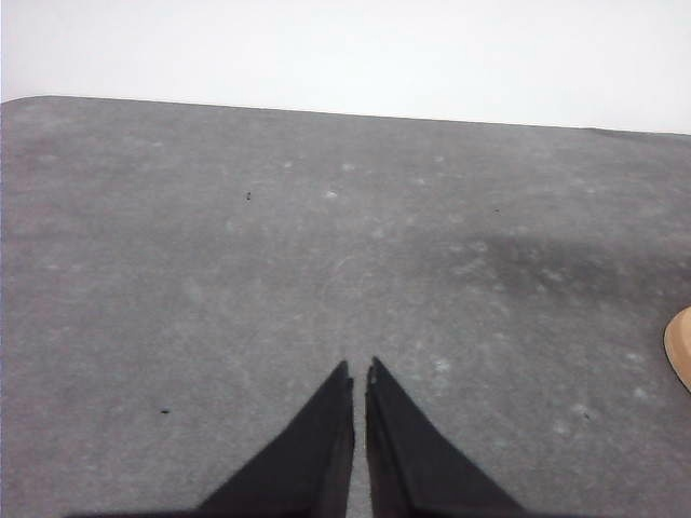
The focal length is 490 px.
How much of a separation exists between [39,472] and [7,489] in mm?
13

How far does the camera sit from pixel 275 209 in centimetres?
44.8

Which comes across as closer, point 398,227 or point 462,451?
point 462,451

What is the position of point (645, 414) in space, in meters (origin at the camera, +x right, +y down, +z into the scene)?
(0.157, 0.086, 0.271)

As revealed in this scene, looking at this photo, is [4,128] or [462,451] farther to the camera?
[4,128]

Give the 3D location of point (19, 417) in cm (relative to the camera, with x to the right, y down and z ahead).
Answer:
(-16.7, 7.8, 24.2)

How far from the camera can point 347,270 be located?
37.1 centimetres

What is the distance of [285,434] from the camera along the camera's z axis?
3.48 inches

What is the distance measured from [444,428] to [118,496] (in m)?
0.154

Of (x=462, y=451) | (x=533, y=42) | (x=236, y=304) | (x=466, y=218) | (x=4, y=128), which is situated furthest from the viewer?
(x=533, y=42)

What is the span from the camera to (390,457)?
0.268 feet

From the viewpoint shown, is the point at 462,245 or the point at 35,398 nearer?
the point at 35,398

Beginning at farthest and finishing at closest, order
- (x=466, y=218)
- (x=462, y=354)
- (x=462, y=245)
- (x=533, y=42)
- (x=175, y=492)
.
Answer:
(x=533, y=42), (x=466, y=218), (x=462, y=245), (x=462, y=354), (x=175, y=492)

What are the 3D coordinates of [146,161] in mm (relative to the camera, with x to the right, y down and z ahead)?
(-224, -102, 517)

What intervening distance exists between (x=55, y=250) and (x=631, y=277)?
44.1cm

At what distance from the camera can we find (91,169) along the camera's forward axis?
488 mm

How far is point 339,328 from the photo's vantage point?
314 millimetres

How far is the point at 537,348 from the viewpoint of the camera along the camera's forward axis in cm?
31.2

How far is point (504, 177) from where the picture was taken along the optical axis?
55.3cm

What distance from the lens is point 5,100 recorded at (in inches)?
26.29

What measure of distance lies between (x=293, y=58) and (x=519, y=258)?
1.421 feet

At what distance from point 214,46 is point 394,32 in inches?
9.38

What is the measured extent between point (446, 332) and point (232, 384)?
0.448ft
